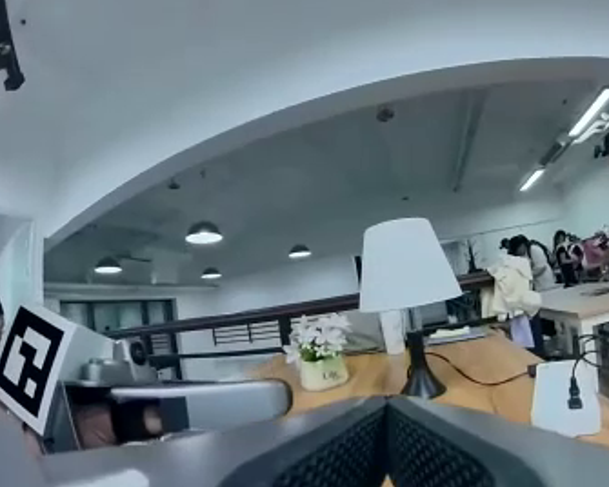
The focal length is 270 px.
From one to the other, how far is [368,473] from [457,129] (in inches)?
171.07

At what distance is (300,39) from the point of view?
163.4cm

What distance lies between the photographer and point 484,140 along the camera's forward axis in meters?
3.632

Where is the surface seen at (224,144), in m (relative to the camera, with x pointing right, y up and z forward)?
(-0.554, 0.660, 1.877)

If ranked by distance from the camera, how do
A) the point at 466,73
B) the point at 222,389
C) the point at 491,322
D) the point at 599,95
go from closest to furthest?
the point at 222,389, the point at 491,322, the point at 466,73, the point at 599,95

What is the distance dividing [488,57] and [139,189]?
105.53 inches

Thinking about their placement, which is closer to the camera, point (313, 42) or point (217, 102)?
point (313, 42)

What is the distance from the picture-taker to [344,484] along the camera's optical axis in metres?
0.074

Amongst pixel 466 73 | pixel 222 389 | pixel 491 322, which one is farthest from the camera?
pixel 466 73

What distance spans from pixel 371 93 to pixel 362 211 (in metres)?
3.734

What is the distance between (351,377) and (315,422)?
706 mm

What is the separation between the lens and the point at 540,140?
3.432 metres

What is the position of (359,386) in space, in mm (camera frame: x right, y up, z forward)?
(119, -349, 615)

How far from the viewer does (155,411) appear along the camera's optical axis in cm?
13.8

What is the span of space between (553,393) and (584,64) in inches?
76.57

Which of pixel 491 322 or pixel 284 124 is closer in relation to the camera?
pixel 491 322

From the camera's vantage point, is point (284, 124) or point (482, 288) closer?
point (482, 288)

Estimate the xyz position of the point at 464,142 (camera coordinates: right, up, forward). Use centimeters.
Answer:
(238.7, 163.9, 366.5)

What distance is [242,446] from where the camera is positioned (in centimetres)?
6.7

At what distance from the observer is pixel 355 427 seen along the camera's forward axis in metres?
0.086

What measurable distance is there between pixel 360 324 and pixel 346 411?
1.004 meters

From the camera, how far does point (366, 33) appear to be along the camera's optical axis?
147.0cm

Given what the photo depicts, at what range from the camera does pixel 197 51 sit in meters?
1.918
